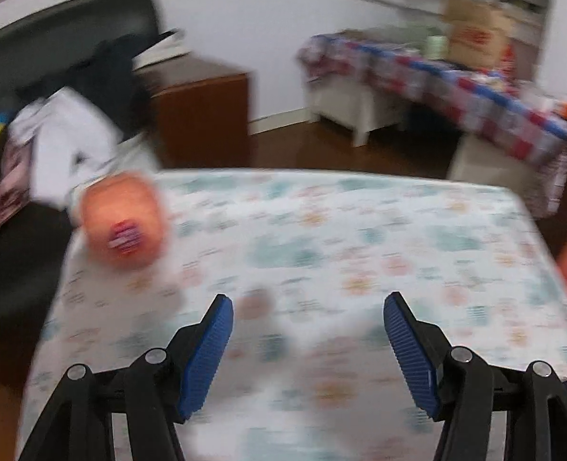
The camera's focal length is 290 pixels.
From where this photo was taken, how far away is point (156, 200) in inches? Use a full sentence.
The range from the camera to point (156, 200) is 8.6 inches.
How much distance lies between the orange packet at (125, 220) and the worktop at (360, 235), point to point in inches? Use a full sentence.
The orange packet at (125, 220) and the worktop at (360, 235) sit about 8.0 inches from each other.
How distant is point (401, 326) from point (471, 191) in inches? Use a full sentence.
The direct distance between point (471, 191) and point (401, 326) works out to 11.8 inches.
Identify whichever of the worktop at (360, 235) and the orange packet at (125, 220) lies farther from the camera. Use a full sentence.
Of the worktop at (360, 235) and the orange packet at (125, 220), the more remote from the camera is the worktop.
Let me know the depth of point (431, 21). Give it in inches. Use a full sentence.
From the look of it, point (431, 21) is 44.9 inches from the camera.
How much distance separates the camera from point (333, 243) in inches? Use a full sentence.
From where the picture was taken, point (333, 243) is about 10.2 inches away.
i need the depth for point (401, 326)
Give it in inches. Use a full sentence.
The camera is separated from point (401, 326) by 3.7 inches.
